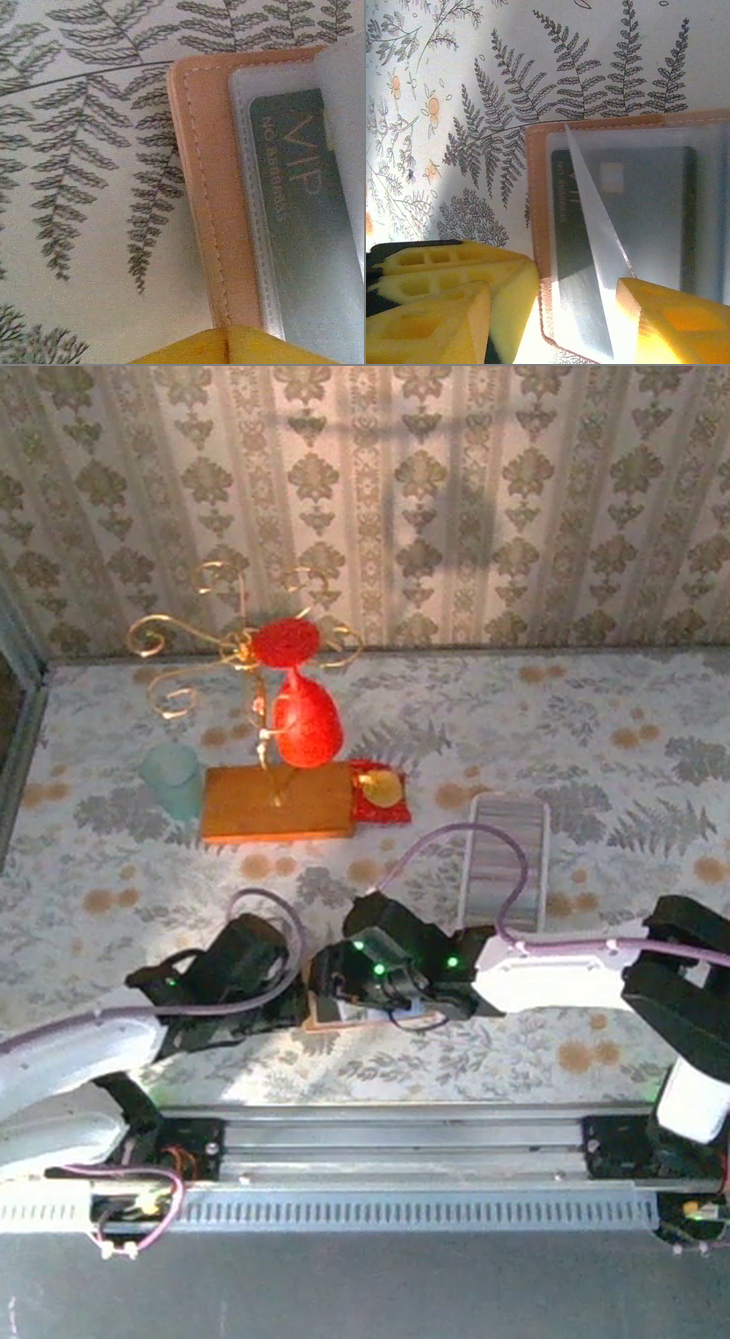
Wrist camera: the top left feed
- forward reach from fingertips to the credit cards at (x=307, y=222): 0.5 in
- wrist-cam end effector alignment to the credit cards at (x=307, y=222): right 0.8 in; up 1.0 in
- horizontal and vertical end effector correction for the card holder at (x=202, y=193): left 0.2 in; up 1.4 in
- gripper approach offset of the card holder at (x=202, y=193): 0.4 in
